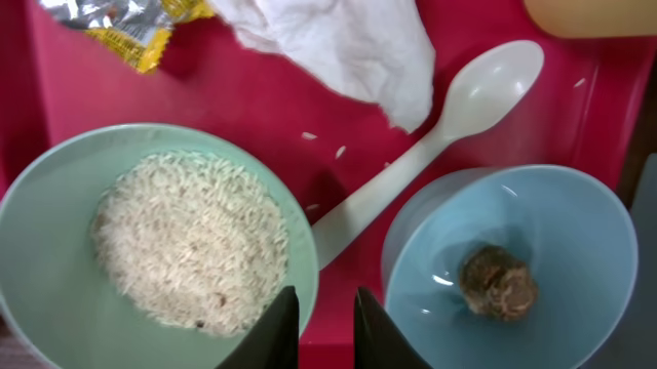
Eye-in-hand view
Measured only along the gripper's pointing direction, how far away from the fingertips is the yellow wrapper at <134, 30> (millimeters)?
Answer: 73 mm
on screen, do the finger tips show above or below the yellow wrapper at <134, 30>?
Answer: Below
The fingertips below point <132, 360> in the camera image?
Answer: No
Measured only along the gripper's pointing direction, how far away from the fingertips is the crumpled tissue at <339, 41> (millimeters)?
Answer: 76 mm
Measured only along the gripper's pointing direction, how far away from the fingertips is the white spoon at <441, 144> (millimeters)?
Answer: 84 mm
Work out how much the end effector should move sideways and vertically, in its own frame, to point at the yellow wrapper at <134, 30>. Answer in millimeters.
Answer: 76 mm to the left, then 70 mm up
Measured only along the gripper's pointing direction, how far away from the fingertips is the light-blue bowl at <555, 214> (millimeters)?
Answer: 77 mm
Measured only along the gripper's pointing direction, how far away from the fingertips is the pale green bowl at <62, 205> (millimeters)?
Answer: 47 mm
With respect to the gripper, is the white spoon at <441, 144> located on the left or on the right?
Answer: Right
